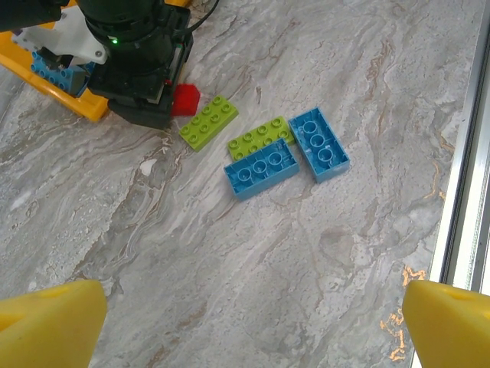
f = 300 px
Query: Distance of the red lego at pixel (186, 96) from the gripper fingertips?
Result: 28.8 centimetres
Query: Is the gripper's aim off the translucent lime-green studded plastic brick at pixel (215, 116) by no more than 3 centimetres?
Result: nope
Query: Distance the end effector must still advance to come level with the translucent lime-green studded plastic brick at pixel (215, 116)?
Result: 25.5 centimetres
